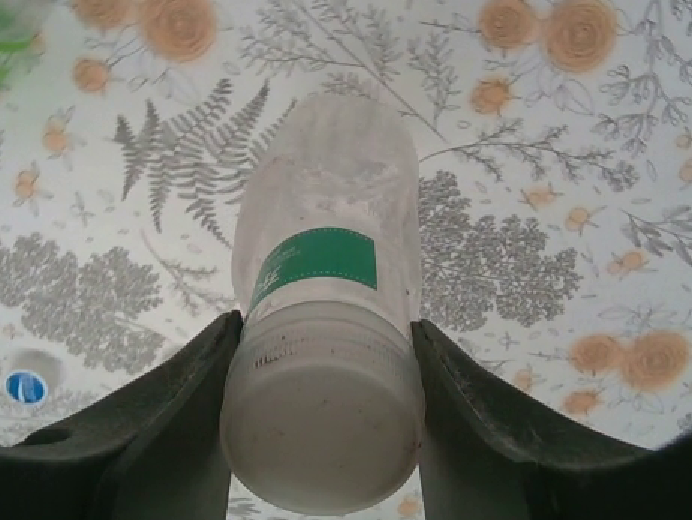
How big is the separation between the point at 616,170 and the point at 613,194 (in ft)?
0.048

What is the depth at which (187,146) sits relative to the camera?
334 millimetres

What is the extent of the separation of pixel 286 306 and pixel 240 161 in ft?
0.758

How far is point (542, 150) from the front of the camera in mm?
341

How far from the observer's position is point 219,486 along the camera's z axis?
0.115 m

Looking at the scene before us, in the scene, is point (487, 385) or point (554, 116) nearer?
point (487, 385)

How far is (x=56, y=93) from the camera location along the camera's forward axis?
321 mm

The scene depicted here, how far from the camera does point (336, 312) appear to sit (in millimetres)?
119

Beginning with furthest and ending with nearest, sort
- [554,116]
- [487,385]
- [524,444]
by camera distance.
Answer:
[554,116]
[487,385]
[524,444]

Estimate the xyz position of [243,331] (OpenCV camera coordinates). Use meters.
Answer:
(-0.023, 0.016, 0.130)

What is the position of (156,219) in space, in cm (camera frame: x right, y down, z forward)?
(-11.4, -2.4, 35.1)

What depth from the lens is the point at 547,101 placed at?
13.00 inches

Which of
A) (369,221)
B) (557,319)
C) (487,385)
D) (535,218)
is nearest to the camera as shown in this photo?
(487,385)

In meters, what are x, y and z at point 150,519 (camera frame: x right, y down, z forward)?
(-0.024, 0.032, 0.072)

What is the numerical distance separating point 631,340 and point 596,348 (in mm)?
23

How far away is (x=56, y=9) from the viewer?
0.999 ft

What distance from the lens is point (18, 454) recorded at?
0.140 feet

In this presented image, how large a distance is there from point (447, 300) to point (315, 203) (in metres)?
0.223

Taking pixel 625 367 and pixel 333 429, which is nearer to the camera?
pixel 333 429

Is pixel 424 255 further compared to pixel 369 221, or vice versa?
pixel 424 255

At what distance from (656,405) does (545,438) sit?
0.397m

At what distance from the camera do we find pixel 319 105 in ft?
1.052

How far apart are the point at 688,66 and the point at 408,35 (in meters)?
0.157
